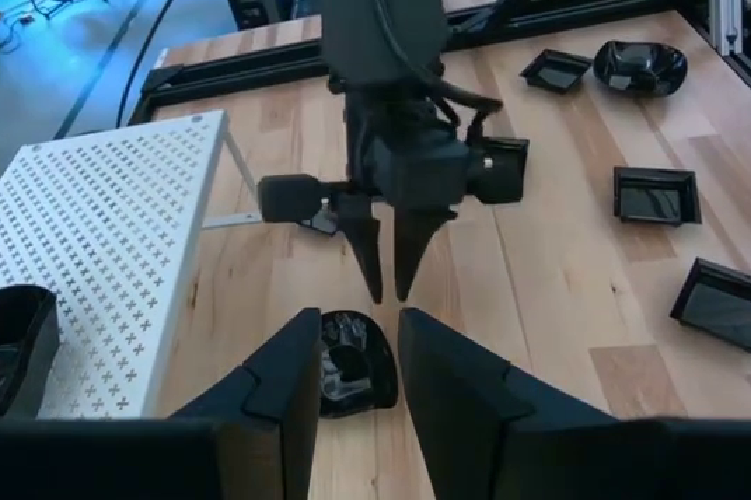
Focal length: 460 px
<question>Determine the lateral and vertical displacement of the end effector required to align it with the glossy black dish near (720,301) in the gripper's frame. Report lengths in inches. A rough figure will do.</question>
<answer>It's 11 in right and 4 in down in the gripper's frame.</answer>
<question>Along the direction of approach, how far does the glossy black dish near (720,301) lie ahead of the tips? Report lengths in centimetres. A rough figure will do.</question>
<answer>21 cm ahead.</answer>
